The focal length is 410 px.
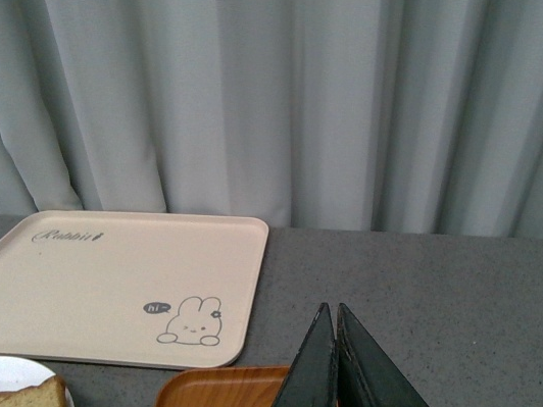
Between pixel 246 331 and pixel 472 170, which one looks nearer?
pixel 246 331

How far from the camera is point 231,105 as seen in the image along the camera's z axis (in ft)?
1.73

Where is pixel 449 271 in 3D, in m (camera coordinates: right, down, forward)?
(0.238, 0.091, 0.528)

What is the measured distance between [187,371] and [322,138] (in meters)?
0.34

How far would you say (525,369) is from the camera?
15.38 inches

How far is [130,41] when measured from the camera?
510 mm

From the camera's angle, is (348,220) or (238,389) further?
(348,220)

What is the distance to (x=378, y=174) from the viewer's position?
604mm

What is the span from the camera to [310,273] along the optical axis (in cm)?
53.5

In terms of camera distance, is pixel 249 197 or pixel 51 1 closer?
pixel 51 1

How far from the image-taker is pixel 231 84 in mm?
512

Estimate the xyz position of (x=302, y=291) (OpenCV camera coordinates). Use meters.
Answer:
(0.039, 0.110, 0.505)

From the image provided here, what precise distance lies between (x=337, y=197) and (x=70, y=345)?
1.284 ft

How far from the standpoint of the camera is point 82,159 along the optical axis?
2.020ft

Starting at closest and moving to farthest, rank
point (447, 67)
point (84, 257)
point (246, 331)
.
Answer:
point (246, 331), point (447, 67), point (84, 257)

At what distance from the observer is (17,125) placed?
0.56 meters

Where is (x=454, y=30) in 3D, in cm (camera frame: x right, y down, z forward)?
(21.4, -20.3, 47.2)

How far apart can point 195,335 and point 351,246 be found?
0.850 feet

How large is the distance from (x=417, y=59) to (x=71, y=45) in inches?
16.55

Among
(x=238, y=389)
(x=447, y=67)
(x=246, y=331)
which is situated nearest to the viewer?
(x=238, y=389)

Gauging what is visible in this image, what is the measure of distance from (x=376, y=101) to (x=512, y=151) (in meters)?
0.20

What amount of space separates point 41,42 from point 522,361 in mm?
682

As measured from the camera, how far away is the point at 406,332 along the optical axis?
1.444 feet
